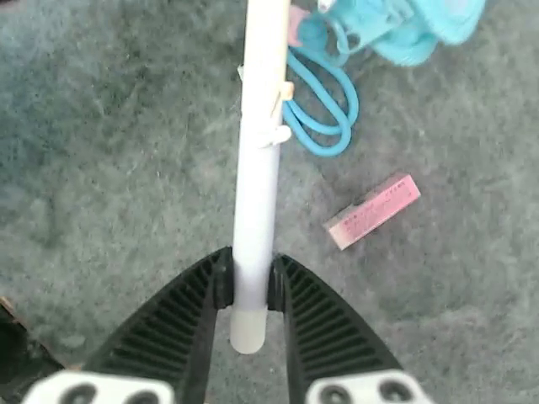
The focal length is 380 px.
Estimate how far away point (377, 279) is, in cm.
24.5
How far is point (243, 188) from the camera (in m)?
0.12
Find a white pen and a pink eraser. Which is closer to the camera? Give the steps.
White pen: pixel (260, 126), depth ≈ 11.3 cm
Pink eraser: pixel (372, 211), depth ≈ 22.7 cm
Depths: 11.3 < 22.7
Closer: white pen
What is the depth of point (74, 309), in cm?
23.1
